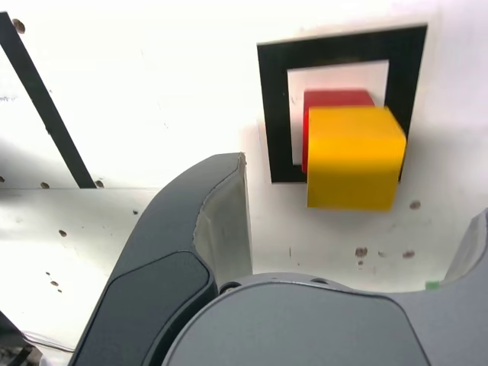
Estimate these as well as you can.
**Question:** Toward the straight black strip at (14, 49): must the yellow cube at (356, 142) shift left or right in the frame?
**Answer:** Left.

**Question:** Is the yellow cube at (356, 142) less wide than 3 cm? (Y/N)
**Answer:** N.

**Question:** depth check: moving the yellow cube at (356, 142) to the straight black strip, does it go closer to the camera or farther from it?
**Answer:** Farther.

**Question:** In the camera image, is the yellow cube at (356, 142) up or down from the straight black strip?
**Answer:** Down.

